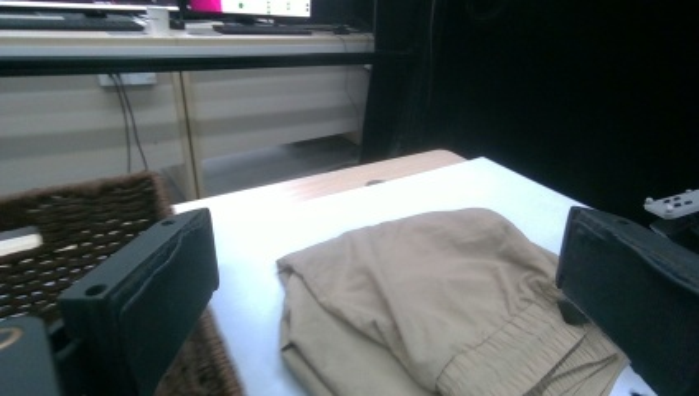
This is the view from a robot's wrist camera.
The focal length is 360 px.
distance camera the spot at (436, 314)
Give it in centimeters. Close to 35.7cm.
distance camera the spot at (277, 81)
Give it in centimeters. Close to 160.5cm.
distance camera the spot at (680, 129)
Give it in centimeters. Close to 89.4cm.
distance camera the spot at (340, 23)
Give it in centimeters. Close to 184.8cm.
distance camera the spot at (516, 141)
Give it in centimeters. Close to 132.2cm.
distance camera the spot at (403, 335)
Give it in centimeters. Close to 32.9cm.
